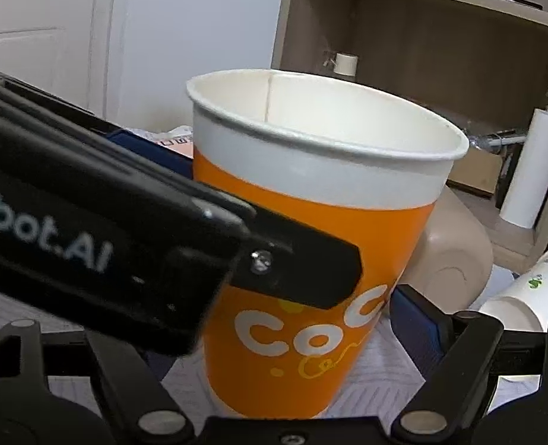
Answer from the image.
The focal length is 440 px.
[INFO] real distance point [339, 375] to point [253, 43]: 109.0 centimeters
[INFO] point [449, 300] to point [271, 286] dist: 17.5 centimeters
[INFO] point [118, 217] distance from viewpoint: 5.1 centimeters
[INFO] lens-to-point [253, 43] distance: 110.9 centimeters
